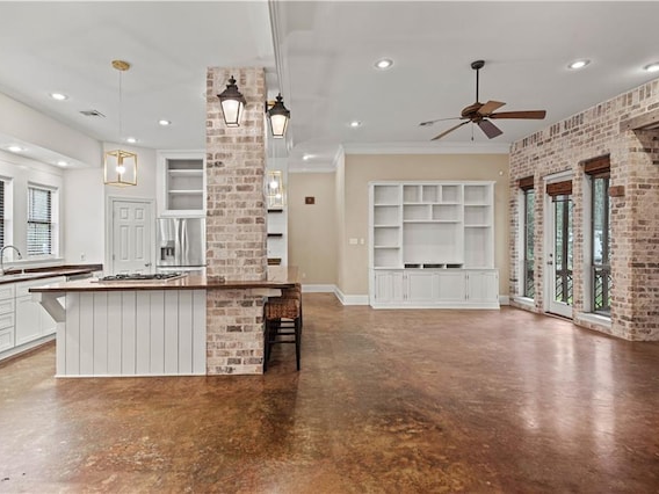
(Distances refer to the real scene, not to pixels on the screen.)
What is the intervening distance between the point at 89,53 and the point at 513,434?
4575 millimetres

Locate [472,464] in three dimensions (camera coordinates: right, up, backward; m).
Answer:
(0.80, -1.22, -2.12)

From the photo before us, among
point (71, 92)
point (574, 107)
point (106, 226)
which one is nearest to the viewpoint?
point (71, 92)

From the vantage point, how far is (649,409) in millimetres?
2801

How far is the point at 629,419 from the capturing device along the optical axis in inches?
104

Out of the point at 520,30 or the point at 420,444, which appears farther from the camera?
the point at 520,30

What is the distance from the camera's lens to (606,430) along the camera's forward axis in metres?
2.49

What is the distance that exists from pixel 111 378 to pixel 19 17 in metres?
3.04

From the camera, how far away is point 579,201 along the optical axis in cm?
560

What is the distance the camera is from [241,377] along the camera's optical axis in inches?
139

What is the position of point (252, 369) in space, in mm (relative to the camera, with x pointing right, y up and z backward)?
(-732, -1161, -3589)

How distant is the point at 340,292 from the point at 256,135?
4.96 m

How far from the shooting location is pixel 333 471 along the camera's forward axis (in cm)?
205

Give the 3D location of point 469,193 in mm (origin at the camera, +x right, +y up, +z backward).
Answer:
(2673, 1030, -7247)

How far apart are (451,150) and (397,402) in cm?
553

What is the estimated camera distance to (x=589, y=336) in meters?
4.92

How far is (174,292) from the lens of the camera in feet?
11.8

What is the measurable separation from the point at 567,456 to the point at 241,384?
8.01 feet

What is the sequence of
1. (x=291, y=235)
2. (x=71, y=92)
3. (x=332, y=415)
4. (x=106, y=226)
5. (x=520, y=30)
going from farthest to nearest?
(x=291, y=235) > (x=106, y=226) > (x=71, y=92) > (x=520, y=30) > (x=332, y=415)

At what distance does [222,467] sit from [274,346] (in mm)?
2578

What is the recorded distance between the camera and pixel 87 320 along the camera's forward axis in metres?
3.52

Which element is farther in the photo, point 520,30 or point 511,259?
point 511,259

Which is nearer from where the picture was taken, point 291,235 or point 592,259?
point 592,259
